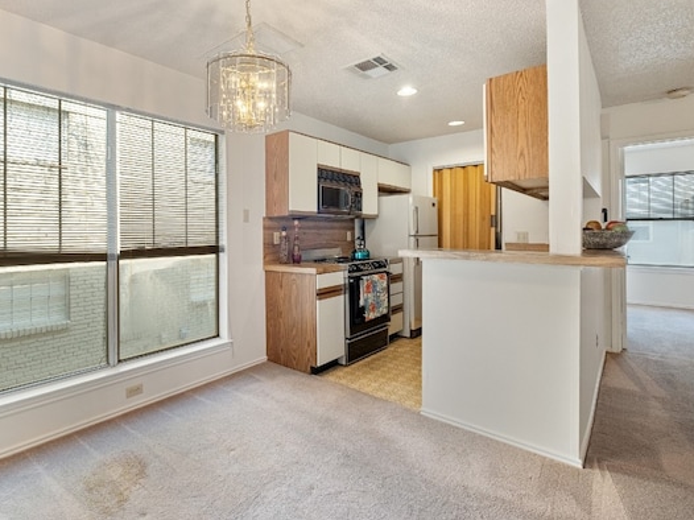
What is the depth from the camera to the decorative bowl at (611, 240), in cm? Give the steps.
Edges: (582, 235), (633, 234)
Physical span parallel to the image plane: about 32.7 cm
Span in pixels = sqrt((633 - 582)^2 + (235 - 234)^2) = 51 px
Focal length: about 390 px
Distance from the camera = focal length * physical span / span in pixels = 390 * 32.7 / 51 = 250.1 cm
